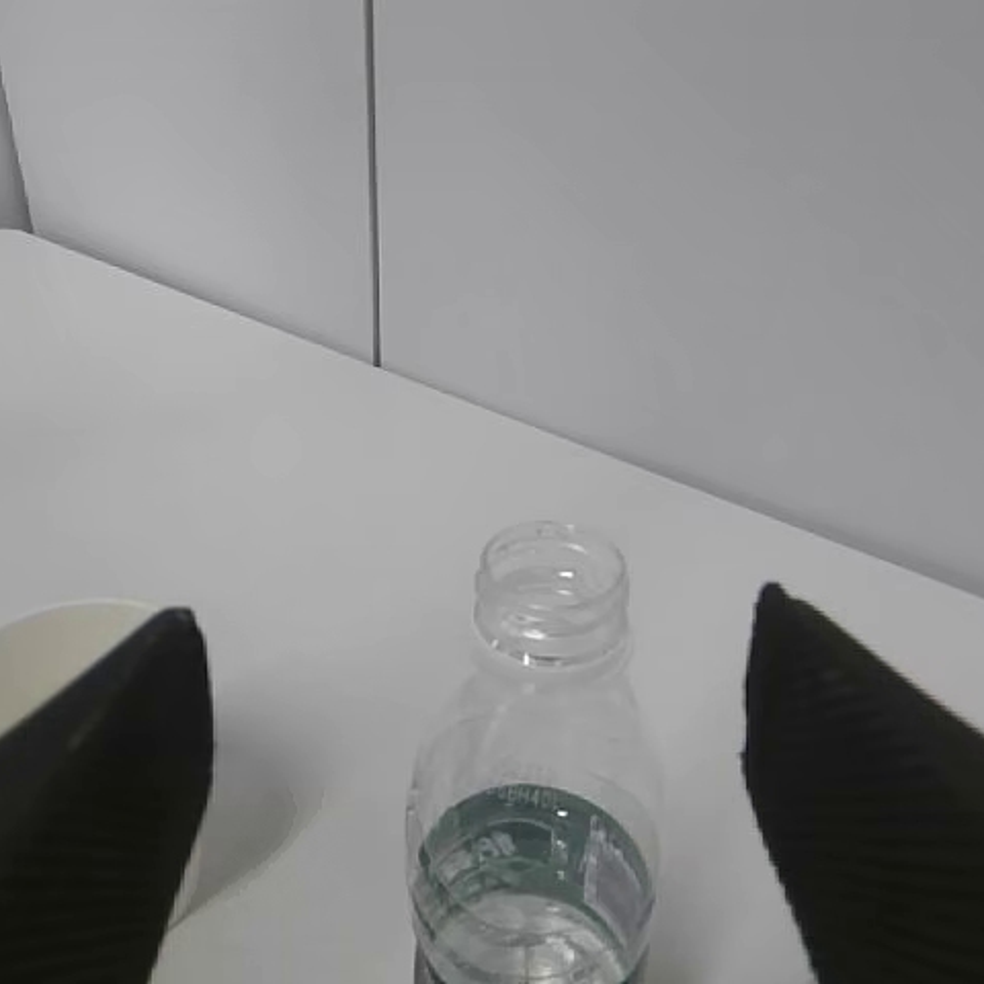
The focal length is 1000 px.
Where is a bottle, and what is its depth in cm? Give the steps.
Position in the image: (538, 818)
Edge pixels: (421, 752), (650, 752)
Size in pixels = 650 − 421 = 229 px
Actual size ≈ 5.1 cm
Distance from the camera = focal length × actual size ÷ size in pixels = 1000 × 5.1 ÷ 229 = 22.3 cm
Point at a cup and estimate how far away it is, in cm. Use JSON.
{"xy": [5, 685], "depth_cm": 30.0}
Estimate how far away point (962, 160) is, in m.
0.400
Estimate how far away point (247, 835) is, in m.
0.348
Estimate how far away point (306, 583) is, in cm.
46.5
